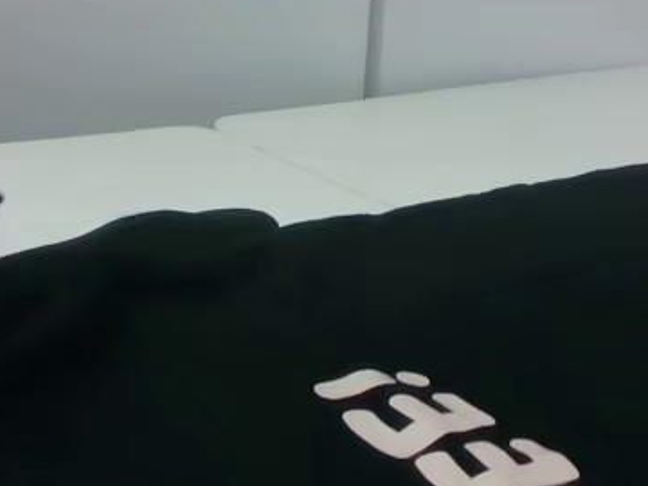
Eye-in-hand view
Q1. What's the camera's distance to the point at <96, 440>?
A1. 15.4 inches

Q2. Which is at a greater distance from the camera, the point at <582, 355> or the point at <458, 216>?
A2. the point at <458, 216>

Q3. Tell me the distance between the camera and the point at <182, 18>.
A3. 35.9 inches

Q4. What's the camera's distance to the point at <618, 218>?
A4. 26.4 inches

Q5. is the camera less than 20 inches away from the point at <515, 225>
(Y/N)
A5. N

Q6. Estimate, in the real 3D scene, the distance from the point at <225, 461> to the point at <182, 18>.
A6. 23.5 inches

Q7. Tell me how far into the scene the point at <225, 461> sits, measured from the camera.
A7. 15.2 inches

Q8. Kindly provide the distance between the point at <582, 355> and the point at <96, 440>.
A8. 8.6 inches

